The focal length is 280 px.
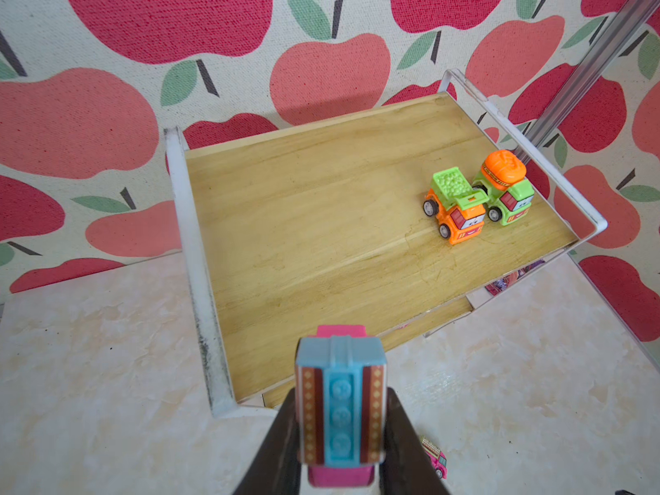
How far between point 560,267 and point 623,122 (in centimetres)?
28.7

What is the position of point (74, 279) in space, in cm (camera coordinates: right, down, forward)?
(-47.7, 5.5, 53.7)

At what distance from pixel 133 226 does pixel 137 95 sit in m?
0.233

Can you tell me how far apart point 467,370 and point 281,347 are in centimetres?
44.7

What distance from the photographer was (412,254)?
21.0 cm

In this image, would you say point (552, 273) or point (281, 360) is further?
point (552, 273)

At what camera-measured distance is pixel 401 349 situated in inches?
19.86

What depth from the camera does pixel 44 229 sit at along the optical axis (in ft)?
1.442

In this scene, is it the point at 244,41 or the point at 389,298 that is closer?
the point at 389,298

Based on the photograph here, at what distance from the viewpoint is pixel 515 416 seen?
462 mm

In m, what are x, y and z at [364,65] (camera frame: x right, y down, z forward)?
(0.052, -0.253, 0.404)

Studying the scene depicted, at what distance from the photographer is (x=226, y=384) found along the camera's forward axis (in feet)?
0.470

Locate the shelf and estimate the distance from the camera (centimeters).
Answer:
(314, 215), 22.2 centimeters

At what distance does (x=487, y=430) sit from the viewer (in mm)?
452

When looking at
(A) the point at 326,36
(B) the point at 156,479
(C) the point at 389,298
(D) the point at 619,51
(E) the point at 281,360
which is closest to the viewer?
(E) the point at 281,360

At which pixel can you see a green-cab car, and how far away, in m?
(509, 195), 0.208 m

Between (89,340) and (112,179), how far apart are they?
268 millimetres

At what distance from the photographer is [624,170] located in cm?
52.7

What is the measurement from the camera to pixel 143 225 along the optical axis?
49.8cm

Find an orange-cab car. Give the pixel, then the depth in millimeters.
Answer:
[456,211], 201 millimeters
